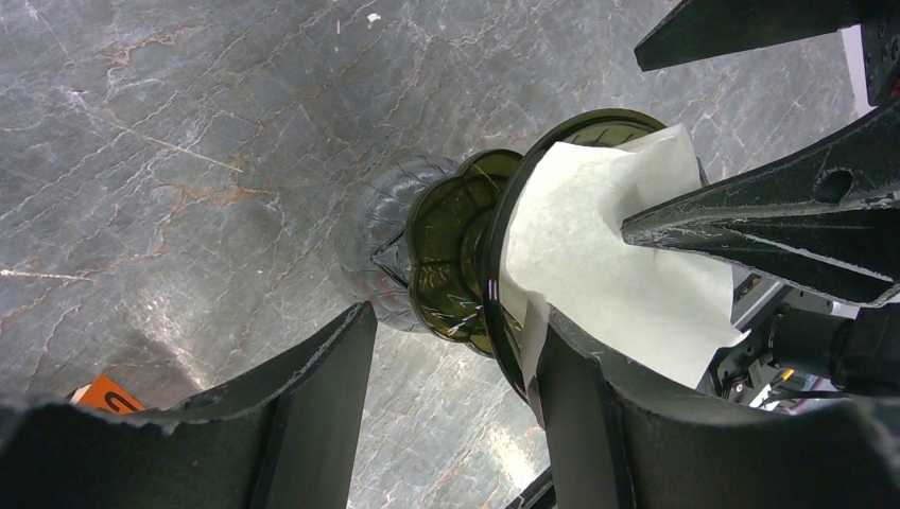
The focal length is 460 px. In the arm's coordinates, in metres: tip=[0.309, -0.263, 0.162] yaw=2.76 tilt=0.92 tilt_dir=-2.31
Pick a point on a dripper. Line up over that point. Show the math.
Dripper: pixel (452, 255)
Spot straight below the gripper: (396, 292)
Offset right in the picture: about 0.022 m
Offset up in the picture: about 0.016 m
Picture right, in the arm's axes = (cos(yaw), sin(yaw)) = (cos(2.76), sin(2.76)) = (-0.928, 0.372)
Picture up, in the arm's axes = (-sin(yaw), cos(yaw)) = (-0.372, -0.928)
Move = offset right * picture right + offset up * picture up = 0.022 * (-0.928, 0.372) + 0.016 * (-0.372, -0.928) = (-0.026, -0.007) m
New position = tip + move = (0.309, -0.263) + (-0.026, -0.007) = (0.283, -0.270) m
Distance to move = sqrt((-0.026)^2 + (-0.007)^2) = 0.027 m
Lined up to begin with (within 0.02 m)? 0.027 >= 0.02, so no
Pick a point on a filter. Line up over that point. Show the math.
Filter: pixel (594, 255)
Spot straight below the gripper: (396, 292)
Offset right in the picture: about 0.052 m
Offset up in the picture: about 0.018 m
Picture right, in the arm's axes = (cos(yaw), sin(yaw)) = (cos(2.76), sin(2.76)) = (-0.928, 0.372)
Picture up, in the arm's axes = (-sin(yaw), cos(yaw)) = (-0.372, -0.928)
Move = offset right * picture right + offset up * picture up = 0.052 * (-0.928, 0.372) + 0.018 * (-0.372, -0.928) = (-0.055, 0.003) m
New position = tip + move = (0.309, -0.263) + (-0.055, 0.003) = (0.254, -0.260) m
Distance to move = sqrt((-0.055)^2 + 0.003^2) = 0.055 m
Lined up to begin with (within 0.02 m)? 0.055 >= 0.02, so no
